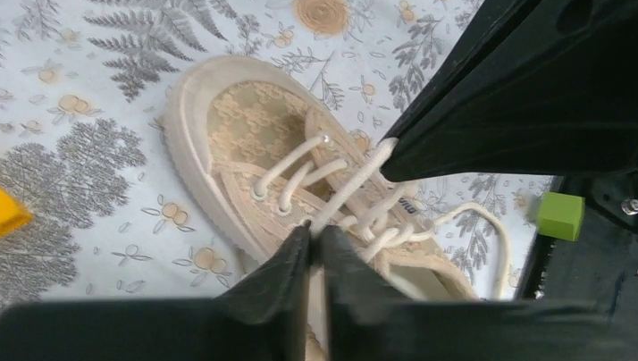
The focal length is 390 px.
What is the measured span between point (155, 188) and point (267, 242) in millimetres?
94

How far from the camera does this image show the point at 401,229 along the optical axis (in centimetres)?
18.3

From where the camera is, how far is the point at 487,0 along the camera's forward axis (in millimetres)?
111

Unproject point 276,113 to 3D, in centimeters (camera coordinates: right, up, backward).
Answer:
(-2.5, 4.0, -23.0)

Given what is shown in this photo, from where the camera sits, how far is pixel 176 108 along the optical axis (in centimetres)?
21.2

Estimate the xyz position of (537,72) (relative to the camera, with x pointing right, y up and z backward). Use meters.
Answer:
(0.056, 0.027, -0.097)

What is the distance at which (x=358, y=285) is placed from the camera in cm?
8.6

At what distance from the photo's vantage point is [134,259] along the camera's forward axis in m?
0.226

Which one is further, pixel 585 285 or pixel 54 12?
pixel 585 285

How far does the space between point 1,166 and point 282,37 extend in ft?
0.665

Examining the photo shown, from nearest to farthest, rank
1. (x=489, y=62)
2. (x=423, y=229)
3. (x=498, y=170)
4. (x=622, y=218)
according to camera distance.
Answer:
(x=489, y=62) → (x=498, y=170) → (x=423, y=229) → (x=622, y=218)

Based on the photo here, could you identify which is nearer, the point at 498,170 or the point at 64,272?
the point at 498,170

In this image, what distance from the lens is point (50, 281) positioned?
0.213 metres

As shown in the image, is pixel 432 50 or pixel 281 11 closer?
pixel 281 11

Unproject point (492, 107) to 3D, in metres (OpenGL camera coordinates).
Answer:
(0.051, 0.022, -0.113)

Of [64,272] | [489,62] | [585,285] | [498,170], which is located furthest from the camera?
[585,285]

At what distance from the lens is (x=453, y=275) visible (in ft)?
0.620

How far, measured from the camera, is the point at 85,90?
0.251 m

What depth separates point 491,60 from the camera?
104 mm

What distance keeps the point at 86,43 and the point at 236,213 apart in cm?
17.1

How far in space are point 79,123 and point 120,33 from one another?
0.238ft

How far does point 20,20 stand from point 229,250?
208mm
